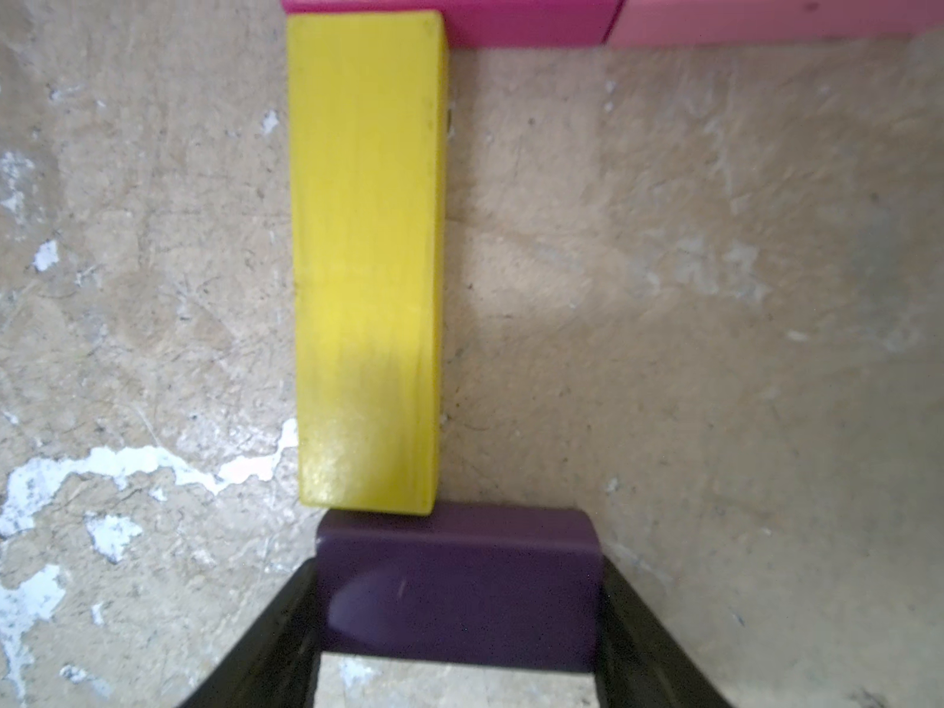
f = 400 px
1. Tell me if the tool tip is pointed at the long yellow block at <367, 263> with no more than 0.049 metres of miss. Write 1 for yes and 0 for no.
0
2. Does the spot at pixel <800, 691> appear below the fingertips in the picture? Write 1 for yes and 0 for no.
1
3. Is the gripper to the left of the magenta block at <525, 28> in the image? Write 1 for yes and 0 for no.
1
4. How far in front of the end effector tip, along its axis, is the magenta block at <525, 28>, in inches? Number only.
1.2
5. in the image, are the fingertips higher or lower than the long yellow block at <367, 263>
lower
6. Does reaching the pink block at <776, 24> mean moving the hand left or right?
right
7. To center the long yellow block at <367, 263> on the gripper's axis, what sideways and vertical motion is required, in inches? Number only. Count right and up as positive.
[-0.7, 2.7]
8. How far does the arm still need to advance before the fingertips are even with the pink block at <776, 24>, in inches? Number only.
1.1
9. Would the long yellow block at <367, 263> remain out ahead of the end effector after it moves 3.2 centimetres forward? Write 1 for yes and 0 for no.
0
